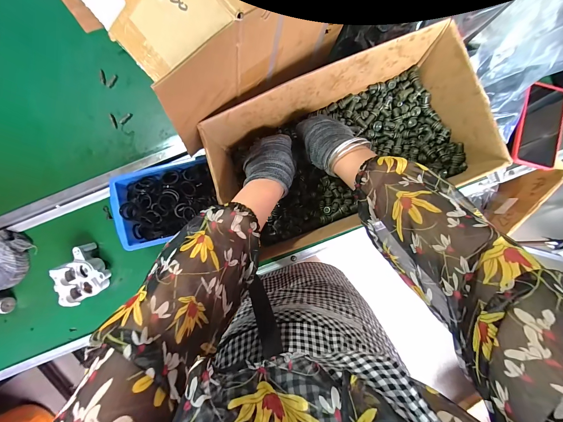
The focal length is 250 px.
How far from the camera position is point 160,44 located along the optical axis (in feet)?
0.892

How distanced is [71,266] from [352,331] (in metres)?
0.509

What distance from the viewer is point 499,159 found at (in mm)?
349

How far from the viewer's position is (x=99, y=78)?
1.654ft

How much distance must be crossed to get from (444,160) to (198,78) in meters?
0.378

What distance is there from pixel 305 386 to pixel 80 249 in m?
0.500

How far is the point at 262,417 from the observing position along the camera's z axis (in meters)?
0.155

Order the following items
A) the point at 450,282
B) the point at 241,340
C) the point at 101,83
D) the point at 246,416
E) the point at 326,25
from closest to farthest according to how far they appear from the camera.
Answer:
the point at 246,416 < the point at 450,282 < the point at 241,340 < the point at 326,25 < the point at 101,83

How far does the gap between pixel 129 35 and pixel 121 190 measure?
0.276 m

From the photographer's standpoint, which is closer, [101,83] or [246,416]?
[246,416]

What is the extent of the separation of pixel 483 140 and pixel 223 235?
0.393m

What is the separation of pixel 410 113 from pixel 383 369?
15.96 inches

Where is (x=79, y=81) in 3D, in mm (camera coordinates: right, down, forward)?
(-411, -263, 509)

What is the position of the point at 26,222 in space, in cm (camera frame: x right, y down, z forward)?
(-51.7, 2.4, 50.7)

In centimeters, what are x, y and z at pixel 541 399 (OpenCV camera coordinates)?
(15.6, 11.3, 15.0)

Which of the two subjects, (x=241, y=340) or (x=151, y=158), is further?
(x=151, y=158)

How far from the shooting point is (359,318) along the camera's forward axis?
400 mm

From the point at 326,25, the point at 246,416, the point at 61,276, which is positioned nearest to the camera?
the point at 246,416

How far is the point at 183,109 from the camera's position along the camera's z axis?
29.8cm

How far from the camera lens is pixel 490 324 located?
0.613 feet

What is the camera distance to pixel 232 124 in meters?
0.379

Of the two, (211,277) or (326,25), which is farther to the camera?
(326,25)

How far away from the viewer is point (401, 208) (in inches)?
10.60
